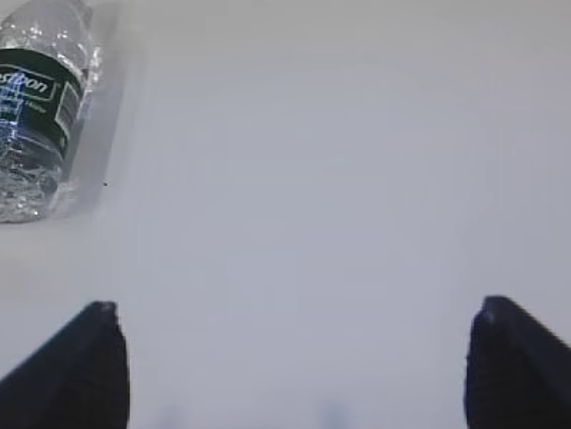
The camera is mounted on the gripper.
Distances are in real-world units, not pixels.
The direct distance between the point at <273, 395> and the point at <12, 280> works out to 15.5 centimeters.
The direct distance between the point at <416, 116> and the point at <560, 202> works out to 9.9 centimeters.
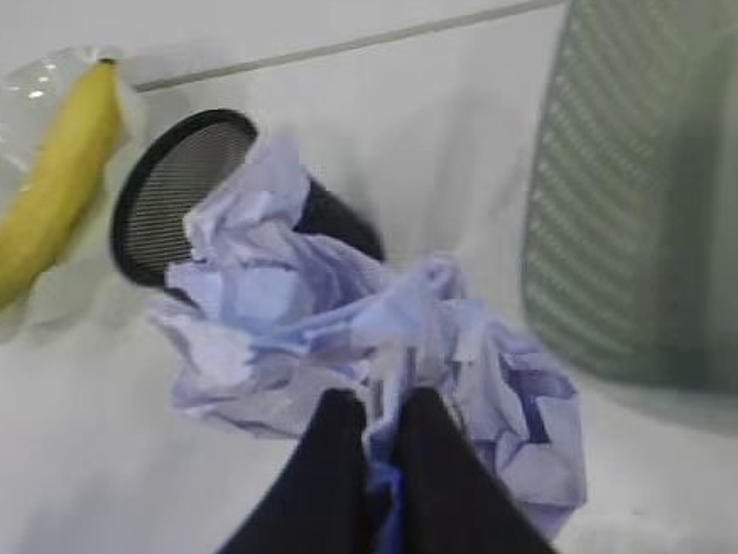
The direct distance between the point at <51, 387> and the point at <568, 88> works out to 37.0 centimeters.
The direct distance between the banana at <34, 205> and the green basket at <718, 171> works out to 41.1 centimeters.
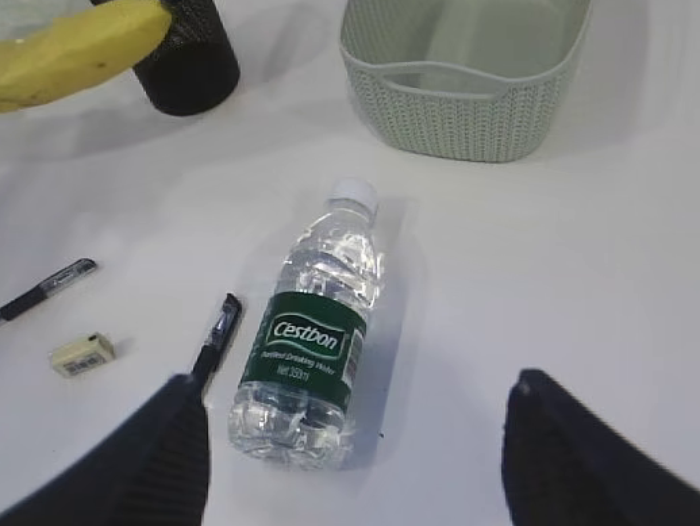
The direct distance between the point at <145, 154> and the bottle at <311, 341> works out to 25.7 centimeters.
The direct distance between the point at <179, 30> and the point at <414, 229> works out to 22.0 centimeters.
